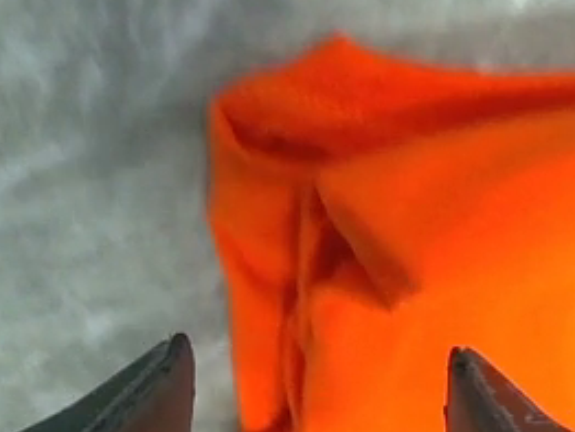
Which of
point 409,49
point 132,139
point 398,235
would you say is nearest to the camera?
point 398,235

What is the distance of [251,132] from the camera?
190 mm

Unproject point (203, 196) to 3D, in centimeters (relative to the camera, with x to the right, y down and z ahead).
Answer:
(-1.9, -0.4, 20.1)

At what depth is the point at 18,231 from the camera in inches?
7.29

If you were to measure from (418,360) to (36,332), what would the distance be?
93mm

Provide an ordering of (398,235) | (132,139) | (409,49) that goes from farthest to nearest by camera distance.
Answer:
(409,49)
(132,139)
(398,235)

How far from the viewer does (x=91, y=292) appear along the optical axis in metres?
0.200

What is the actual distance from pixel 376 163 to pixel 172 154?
4.7 centimetres

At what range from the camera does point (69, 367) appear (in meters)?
0.206

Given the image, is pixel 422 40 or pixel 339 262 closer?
pixel 339 262

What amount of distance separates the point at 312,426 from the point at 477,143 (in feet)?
0.264

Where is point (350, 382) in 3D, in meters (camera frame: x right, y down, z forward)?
(0.016, 0.041, 0.209)

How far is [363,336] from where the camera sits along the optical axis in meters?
0.205

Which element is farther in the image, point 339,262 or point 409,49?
point 409,49

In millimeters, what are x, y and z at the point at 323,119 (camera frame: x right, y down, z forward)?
(8, -21, 194)

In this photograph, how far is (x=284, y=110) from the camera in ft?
0.627

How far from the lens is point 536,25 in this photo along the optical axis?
221 millimetres

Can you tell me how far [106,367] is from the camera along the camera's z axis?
211 millimetres

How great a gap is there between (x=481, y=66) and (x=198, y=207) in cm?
8.1

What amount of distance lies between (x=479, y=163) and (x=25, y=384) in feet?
0.379

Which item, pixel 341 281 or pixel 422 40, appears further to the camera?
pixel 422 40

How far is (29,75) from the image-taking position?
0.172 m

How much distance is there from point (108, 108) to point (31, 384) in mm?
69
